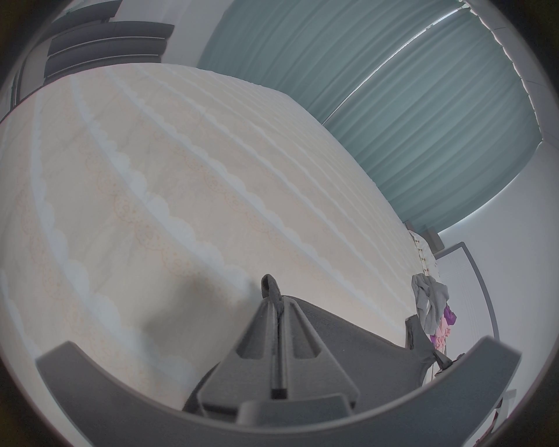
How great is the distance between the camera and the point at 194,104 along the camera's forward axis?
0.189 meters

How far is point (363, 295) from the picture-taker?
8.02 inches

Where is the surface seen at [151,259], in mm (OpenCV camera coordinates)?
(-86, 24, 82)

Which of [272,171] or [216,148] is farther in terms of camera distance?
[272,171]

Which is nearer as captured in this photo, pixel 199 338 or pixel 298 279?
pixel 199 338

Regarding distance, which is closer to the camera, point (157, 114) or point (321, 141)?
point (157, 114)

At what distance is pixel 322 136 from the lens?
0.602 metres

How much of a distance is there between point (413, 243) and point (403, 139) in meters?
0.837

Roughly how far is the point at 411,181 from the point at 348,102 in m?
0.872

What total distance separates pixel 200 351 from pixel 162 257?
0.068 meters

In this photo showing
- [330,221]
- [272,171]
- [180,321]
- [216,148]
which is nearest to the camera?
[180,321]

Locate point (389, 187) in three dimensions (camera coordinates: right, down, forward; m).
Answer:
(1.002, -0.331, 1.166)

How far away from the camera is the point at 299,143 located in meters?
0.353

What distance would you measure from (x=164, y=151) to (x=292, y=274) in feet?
0.600

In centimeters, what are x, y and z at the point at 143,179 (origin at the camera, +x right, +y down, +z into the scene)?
(-11.6, -3.8, 9.8)

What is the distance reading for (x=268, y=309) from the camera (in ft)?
0.250

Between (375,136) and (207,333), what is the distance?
4.811ft

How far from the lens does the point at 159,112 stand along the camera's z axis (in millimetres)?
140

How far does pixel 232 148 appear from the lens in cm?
18.7

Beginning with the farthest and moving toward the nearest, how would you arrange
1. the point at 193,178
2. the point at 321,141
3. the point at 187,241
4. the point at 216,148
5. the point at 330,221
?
the point at 321,141 > the point at 330,221 > the point at 216,148 > the point at 193,178 > the point at 187,241

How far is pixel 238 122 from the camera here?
0.234 m

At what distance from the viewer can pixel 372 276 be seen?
250 millimetres

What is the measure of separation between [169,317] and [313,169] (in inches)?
12.96
